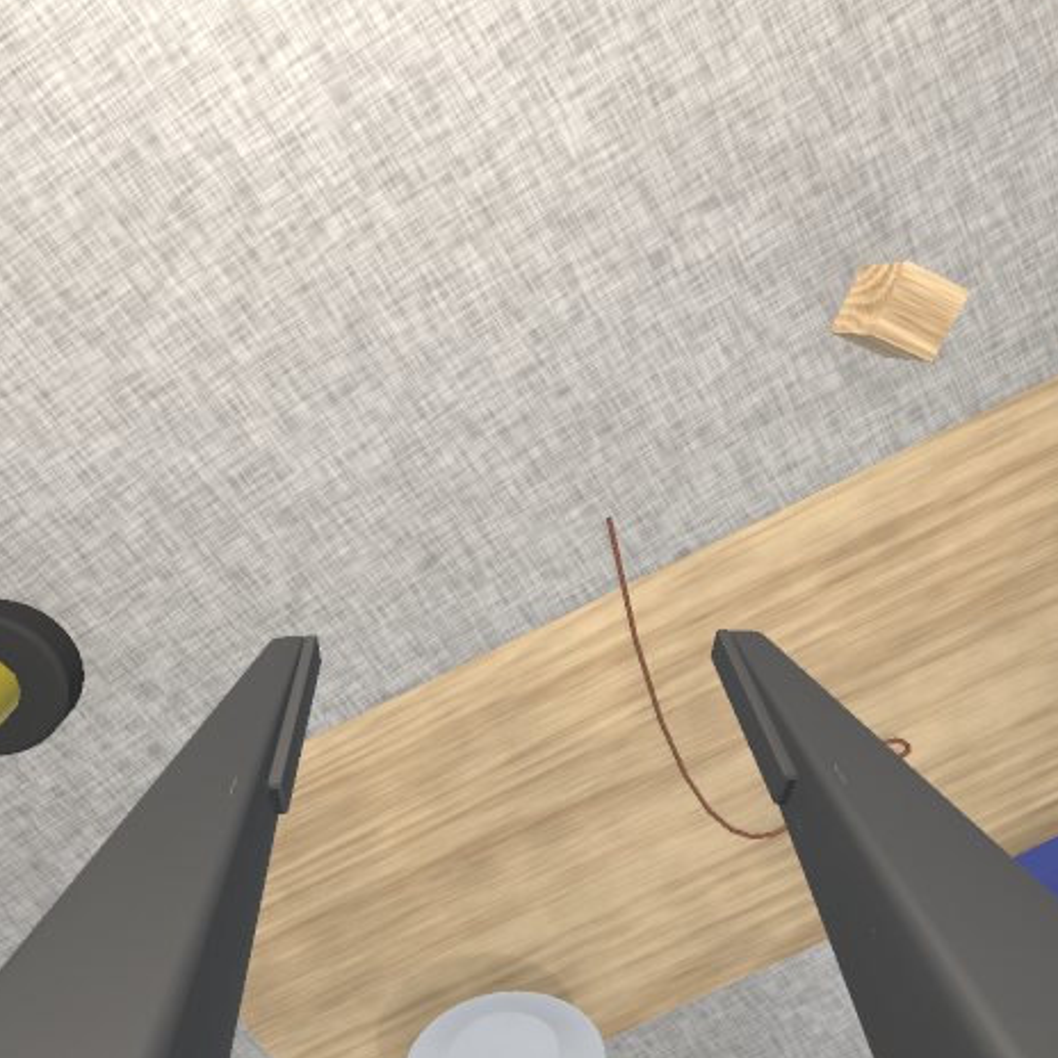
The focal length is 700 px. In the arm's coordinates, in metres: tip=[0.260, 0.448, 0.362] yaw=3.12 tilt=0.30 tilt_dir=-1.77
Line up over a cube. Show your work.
Cube: pixel (899, 311)
Spot straight below the gripper: (448, 412)
Error right in the image ≈ 0.230 m
Error up in the image ≈ 0.054 m
Image right, in the arm's axes = (cos(yaw), sin(yaw)) = (cos(3.12), sin(3.12)) = (-1.000, 0.022)
Image up, in the arm's axes = (-sin(yaw), cos(yaw)) = (-0.022, -1.000)
Move = error right × image right + error up × image up = 0.230 × (-1.000, 0.022) + 0.054 × (-0.022, -1.000) = (-0.231, -0.049) m
Target = tip + move = (0.260, 0.448) + (-0.231, -0.049) = (0.029, 0.399) m
Length of the move = √((-0.231)² + (-0.049)²) = 0.236 m
Lined up already (within 0.02 m)? 0.236 ≥ 0.02, so no
